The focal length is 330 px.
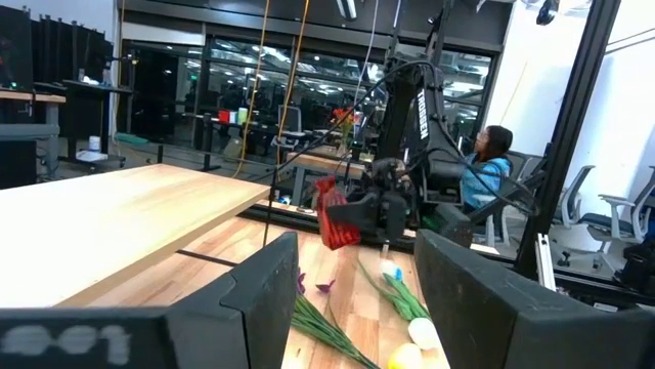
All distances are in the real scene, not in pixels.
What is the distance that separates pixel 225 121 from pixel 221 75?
813 mm

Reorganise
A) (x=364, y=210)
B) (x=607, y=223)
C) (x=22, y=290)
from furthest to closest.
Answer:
(x=607, y=223) → (x=364, y=210) → (x=22, y=290)

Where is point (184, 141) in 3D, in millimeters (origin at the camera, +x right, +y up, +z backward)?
(-2128, 670, -4850)

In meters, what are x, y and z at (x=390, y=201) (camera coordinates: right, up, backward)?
(0.086, -0.019, -0.468)

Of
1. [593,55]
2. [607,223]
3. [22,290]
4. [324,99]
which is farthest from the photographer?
[324,99]

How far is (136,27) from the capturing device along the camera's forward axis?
4.71 metres

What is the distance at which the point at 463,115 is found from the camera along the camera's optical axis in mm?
4625

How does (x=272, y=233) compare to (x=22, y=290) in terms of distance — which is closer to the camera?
(x=22, y=290)

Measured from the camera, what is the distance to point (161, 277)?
0.49m

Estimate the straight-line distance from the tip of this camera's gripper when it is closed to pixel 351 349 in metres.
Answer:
0.34

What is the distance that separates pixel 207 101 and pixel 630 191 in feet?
17.26

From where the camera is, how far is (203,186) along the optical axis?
1.522ft

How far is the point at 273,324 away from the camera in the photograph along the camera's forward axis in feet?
0.25

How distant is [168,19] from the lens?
465.5 cm

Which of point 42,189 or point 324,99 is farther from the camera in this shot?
point 324,99

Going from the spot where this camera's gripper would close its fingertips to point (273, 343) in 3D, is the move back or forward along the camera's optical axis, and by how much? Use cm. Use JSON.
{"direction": "back", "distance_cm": 3.4}

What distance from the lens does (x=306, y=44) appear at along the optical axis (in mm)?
4475

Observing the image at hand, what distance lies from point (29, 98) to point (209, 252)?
3.58 meters

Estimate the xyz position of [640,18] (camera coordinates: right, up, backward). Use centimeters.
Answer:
(318.9, 173.0, -338.0)

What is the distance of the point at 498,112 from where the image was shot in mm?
4324

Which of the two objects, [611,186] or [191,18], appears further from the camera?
[191,18]

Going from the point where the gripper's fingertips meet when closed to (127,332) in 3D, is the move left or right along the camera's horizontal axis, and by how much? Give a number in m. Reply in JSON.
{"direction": "left", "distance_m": 0.031}

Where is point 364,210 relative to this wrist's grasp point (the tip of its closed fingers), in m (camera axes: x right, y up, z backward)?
(0.043, -0.016, -0.391)

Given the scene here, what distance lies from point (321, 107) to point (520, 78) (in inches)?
102.02

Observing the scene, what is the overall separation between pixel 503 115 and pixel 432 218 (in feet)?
14.64

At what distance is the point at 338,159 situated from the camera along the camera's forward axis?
2.23 meters

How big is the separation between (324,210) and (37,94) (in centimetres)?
382.8
